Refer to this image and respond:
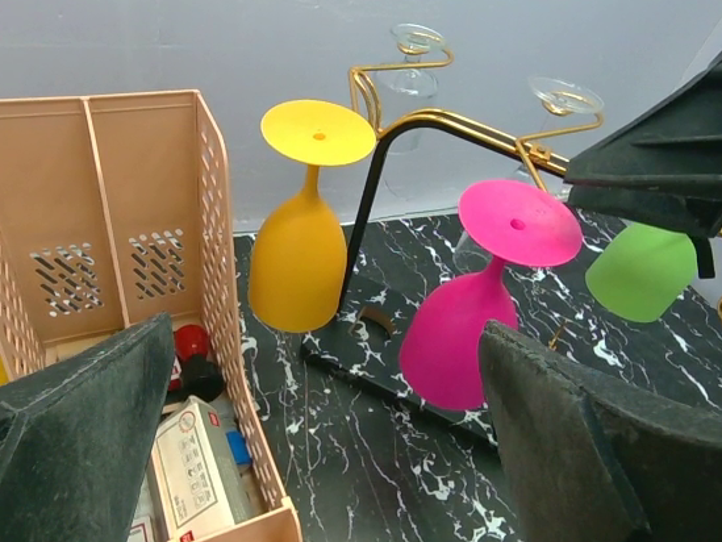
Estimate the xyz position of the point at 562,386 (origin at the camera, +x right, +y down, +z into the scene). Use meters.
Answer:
(0.037, 0.021, 0.097)

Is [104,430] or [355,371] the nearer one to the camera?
[104,430]

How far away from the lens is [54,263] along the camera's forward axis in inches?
16.95

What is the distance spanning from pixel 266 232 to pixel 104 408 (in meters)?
0.295

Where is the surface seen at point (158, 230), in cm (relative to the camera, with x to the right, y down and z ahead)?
(-18.4, -3.6, 45.7)

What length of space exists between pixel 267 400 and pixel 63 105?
1.052 feet

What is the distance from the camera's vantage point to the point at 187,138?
15.99 inches

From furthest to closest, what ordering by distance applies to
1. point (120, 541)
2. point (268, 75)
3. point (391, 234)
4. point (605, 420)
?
point (391, 234)
point (268, 75)
point (120, 541)
point (605, 420)

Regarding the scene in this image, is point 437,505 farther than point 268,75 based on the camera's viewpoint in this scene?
No

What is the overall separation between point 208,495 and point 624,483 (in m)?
0.370

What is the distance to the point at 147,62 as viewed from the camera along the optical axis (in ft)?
1.732

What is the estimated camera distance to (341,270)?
41.3 centimetres

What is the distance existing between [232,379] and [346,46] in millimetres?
401

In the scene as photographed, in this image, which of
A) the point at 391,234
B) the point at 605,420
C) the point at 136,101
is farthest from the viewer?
the point at 391,234

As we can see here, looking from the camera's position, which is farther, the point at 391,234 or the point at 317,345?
the point at 391,234

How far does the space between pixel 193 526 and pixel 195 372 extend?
0.139 m

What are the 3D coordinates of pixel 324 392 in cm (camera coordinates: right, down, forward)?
(-3.9, 12.6, 53.6)

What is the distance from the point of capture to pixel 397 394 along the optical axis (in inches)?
20.97

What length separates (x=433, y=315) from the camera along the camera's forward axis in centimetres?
38.0

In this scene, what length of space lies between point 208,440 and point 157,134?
0.244 meters

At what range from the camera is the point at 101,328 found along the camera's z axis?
0.508 meters

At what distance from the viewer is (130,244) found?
45.2 centimetres

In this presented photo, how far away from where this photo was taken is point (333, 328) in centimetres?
57.7
